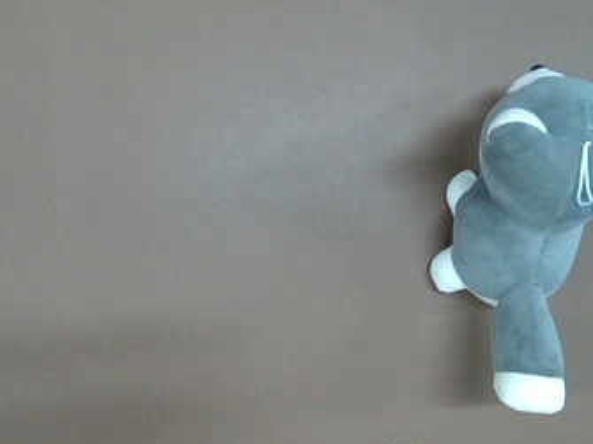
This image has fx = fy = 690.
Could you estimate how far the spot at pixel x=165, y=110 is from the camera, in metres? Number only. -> 0.619
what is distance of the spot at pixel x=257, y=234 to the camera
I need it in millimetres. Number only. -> 631
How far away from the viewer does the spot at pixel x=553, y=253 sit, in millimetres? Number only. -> 567
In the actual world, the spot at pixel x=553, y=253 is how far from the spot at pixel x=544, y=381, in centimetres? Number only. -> 10.1
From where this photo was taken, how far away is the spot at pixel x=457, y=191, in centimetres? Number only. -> 63.2
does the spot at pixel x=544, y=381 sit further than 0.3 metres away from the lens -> yes
